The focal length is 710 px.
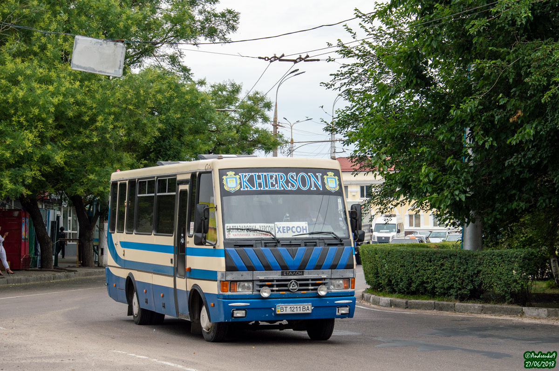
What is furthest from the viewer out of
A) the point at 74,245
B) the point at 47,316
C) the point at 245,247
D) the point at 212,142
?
the point at 74,245

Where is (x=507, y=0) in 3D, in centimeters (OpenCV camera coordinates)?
(381, -310, 1191)

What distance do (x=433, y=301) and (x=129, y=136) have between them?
15152 millimetres

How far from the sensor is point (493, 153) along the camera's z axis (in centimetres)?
1388

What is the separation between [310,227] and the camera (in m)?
10.4

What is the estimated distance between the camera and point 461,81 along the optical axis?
14.5 meters

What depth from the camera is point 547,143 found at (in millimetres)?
12492

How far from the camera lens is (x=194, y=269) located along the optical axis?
10781 millimetres

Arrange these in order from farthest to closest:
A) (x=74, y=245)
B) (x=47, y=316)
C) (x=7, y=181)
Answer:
(x=74, y=245) → (x=7, y=181) → (x=47, y=316)

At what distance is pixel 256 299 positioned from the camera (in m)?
10.0

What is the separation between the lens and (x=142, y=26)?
99.9 feet

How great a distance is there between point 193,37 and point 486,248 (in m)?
19.8

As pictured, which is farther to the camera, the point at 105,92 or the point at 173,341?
the point at 105,92

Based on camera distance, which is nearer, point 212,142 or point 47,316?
point 47,316

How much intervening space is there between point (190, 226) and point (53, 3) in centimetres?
1892

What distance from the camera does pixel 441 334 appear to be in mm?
11625

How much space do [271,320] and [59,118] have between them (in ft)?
53.3

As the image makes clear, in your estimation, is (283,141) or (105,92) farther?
(283,141)

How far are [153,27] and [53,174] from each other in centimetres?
865

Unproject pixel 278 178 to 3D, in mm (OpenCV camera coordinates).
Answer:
(-10, -101, 10625)

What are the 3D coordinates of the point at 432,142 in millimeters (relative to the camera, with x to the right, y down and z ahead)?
(3209, -897, 14953)

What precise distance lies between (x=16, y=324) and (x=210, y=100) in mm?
23469

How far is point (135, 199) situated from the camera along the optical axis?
13570 mm
